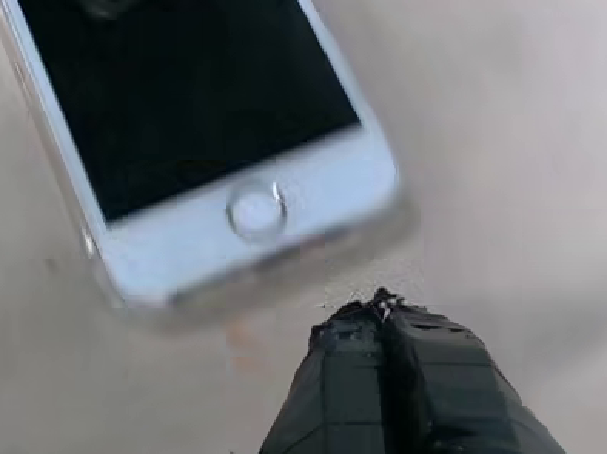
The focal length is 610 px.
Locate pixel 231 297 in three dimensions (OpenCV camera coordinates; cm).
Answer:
(-1.4, 1.4, 12.1)

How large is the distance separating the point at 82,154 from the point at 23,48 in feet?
0.089

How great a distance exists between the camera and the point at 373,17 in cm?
14.1

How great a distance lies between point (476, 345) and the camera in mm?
76

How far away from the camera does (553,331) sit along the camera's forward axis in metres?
0.129

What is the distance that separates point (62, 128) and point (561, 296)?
0.361 feet

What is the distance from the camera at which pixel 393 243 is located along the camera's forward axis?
0.420 ft

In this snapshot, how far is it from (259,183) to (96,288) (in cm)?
3.8

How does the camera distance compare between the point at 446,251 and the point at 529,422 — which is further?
the point at 446,251

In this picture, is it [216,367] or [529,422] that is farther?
[216,367]

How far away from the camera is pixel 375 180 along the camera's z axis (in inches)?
5.00

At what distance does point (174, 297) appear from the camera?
117 mm

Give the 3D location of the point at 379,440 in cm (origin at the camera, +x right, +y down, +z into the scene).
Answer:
(0.8, 2.2, 6.1)

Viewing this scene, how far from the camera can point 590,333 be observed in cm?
13.0

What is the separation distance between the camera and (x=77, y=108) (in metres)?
0.123

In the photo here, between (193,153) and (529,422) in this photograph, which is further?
(193,153)

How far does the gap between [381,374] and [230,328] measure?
0.052 metres

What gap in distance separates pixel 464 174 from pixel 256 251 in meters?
0.051

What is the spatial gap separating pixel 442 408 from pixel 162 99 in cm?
8.5

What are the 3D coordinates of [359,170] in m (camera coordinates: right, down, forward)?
(0.012, -0.012, 0.126)

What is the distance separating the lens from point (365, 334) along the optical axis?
84 millimetres
